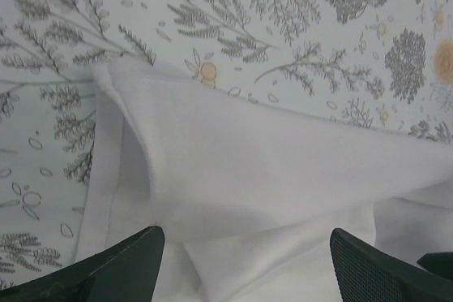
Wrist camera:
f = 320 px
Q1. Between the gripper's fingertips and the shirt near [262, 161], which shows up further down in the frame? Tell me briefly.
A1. In the frame, the gripper's fingertips appear further down.

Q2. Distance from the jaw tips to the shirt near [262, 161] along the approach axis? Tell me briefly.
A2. Approx. 2.9 inches.

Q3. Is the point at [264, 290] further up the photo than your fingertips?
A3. No.

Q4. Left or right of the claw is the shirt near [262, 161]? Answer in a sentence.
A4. I'm going with right.

